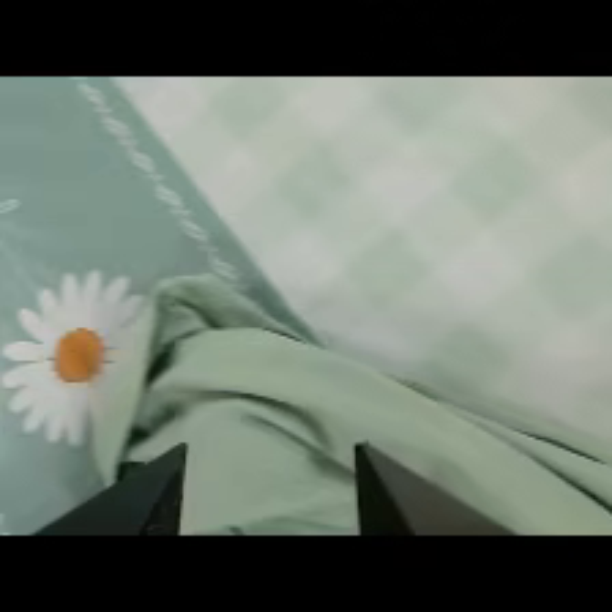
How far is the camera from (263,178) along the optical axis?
0.412 m

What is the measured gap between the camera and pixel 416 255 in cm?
38.3

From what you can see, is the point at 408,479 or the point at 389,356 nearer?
the point at 408,479

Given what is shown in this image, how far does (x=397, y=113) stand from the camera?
390 millimetres

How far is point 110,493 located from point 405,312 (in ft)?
0.874

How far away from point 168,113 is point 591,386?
32.0 cm

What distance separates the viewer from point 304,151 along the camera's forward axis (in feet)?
1.329

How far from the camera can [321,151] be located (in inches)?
15.83

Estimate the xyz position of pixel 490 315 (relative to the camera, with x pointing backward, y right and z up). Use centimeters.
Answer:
(-37.0, 13.3, 1.5)

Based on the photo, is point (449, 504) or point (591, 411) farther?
point (591, 411)

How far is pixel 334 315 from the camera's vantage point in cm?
39.4

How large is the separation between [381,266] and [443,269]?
3.7 centimetres

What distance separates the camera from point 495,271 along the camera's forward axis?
37.1 cm

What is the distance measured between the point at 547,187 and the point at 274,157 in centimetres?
16.7

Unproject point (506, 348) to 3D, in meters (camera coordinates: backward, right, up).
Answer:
(-0.365, 0.141, -0.004)

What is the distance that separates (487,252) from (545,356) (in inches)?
2.70

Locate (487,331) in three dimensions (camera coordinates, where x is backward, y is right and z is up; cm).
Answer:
(-36.9, 13.1, 0.5)

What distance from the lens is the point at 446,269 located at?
37.8 cm

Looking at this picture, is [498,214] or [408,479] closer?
[408,479]

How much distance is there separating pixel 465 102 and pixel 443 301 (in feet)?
0.397

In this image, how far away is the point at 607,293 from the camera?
35.6 cm
